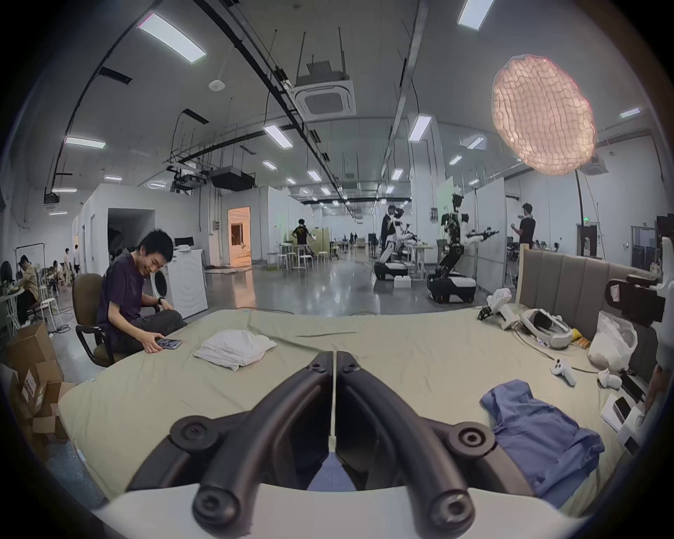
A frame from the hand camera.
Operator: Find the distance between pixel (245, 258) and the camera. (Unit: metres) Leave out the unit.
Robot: 7.06
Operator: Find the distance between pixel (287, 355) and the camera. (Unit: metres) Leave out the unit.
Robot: 0.65
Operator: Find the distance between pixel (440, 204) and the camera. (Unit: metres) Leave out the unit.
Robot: 4.07
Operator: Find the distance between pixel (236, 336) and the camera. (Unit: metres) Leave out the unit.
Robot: 0.70
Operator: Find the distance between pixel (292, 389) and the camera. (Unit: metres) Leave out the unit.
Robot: 0.07
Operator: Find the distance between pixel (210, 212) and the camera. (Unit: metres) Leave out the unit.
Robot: 6.20
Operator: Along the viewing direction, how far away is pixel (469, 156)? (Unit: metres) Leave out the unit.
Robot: 5.40
